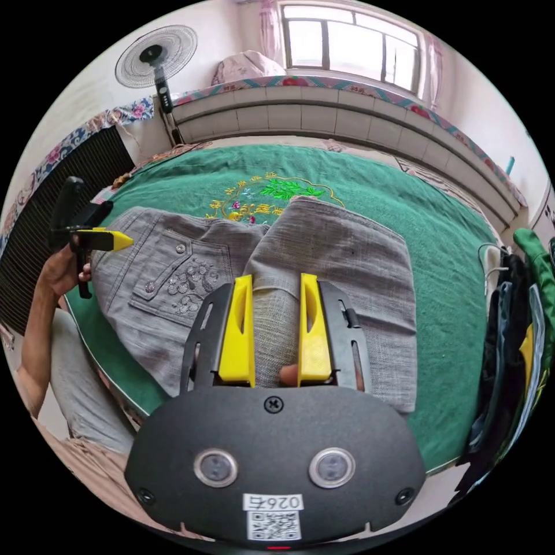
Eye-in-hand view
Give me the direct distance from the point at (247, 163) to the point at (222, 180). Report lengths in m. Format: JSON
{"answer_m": 0.139}

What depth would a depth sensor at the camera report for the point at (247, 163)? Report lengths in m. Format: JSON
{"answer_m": 0.548}

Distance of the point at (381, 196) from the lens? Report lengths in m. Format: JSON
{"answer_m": 0.418}

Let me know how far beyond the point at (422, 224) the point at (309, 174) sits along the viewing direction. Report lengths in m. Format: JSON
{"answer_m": 0.117}

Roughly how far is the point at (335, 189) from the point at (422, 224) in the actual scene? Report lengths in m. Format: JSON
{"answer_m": 0.296}

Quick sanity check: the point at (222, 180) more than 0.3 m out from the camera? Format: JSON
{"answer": true}

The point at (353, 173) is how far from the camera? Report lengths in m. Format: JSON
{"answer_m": 0.479}

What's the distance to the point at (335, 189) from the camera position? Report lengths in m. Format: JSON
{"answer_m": 0.433}

